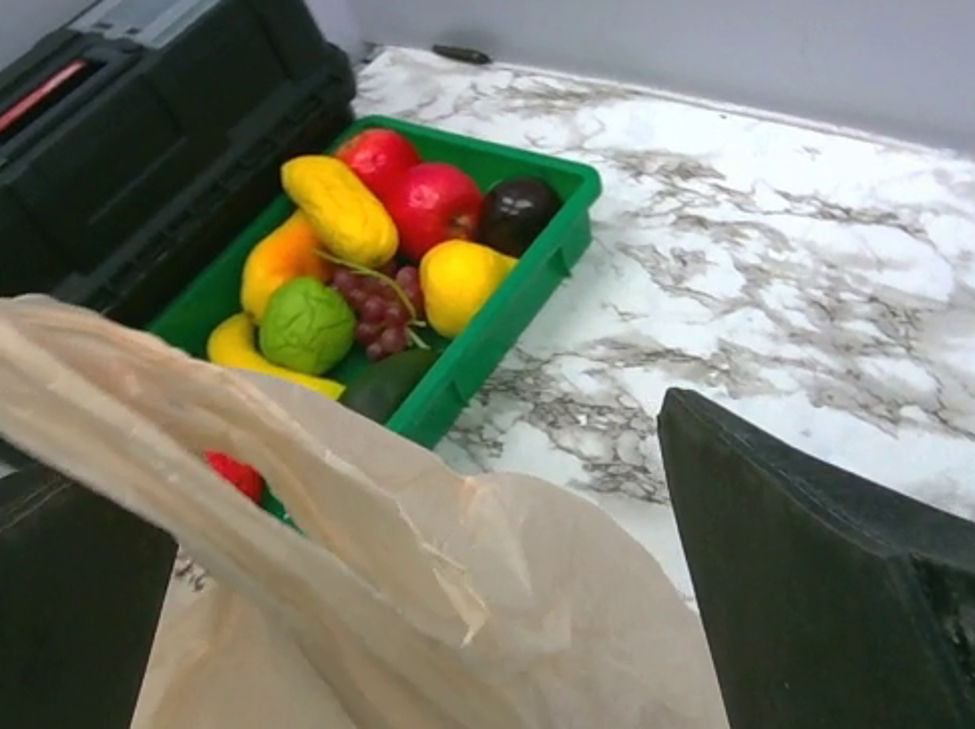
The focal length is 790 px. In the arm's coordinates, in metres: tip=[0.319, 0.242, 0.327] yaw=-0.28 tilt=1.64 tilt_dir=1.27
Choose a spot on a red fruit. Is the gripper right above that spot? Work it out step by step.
Red fruit: pixel (437, 201)
Spot straight below the gripper: below the image
Offset right in the image ≈ -0.070 m
Offset up in the image ≈ 0.367 m
Image right, in the arm's axes = (cos(yaw), sin(yaw)) = (cos(-0.28), sin(-0.28)) = (0.961, -0.276)
Image up, in the arm's axes = (-sin(yaw), cos(yaw)) = (0.276, 0.961)
Move = offset right × image right + offset up × image up = -0.070 × (0.961, -0.276) + 0.367 × (0.276, 0.961) = (0.034, 0.372) m
Goal = tip + move = (0.319, 0.242) + (0.034, 0.372) = (0.353, 0.614) m
Distance to move = √(0.034² + 0.372²) = 0.374 m
Lined up (within 0.02 m)? 0.374 ≥ 0.02, so no
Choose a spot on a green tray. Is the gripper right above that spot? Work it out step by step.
Green tray: pixel (467, 358)
Spot straight below the gripper: below the image
Offset right in the image ≈ -0.056 m
Offset up in the image ≈ 0.231 m
Image right, in the arm's axes = (cos(yaw), sin(yaw)) = (cos(-0.28), sin(-0.28)) = (0.961, -0.276)
Image up, in the arm's axes = (-sin(yaw), cos(yaw)) = (0.276, 0.961)
Move = offset right × image right + offset up × image up = -0.056 × (0.961, -0.276) + 0.231 × (0.276, 0.961) = (0.010, 0.237) m
Goal = tip + move = (0.319, 0.242) + (0.010, 0.237) = (0.329, 0.479) m
Distance to move = √(0.010² + 0.237²) = 0.237 m
Lined up (within 0.02 m)? 0.237 ≥ 0.02, so no
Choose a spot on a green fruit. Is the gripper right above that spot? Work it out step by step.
Green fruit: pixel (306, 324)
Spot straight below the gripper: below the image
Offset right in the image ≈ -0.168 m
Offset up in the image ≈ 0.284 m
Image right, in the arm's axes = (cos(yaw), sin(yaw)) = (cos(-0.28), sin(-0.28)) = (0.961, -0.276)
Image up, in the arm's axes = (-sin(yaw), cos(yaw)) = (0.276, 0.961)
Move = offset right × image right + offset up × image up = -0.168 × (0.961, -0.276) + 0.284 × (0.276, 0.961) = (-0.083, 0.319) m
Goal = tip + move = (0.319, 0.242) + (-0.083, 0.319) = (0.236, 0.561) m
Distance to move = √((-0.083)² + 0.319²) = 0.330 m
Lined up (within 0.02 m)? 0.330 ≥ 0.02, so no
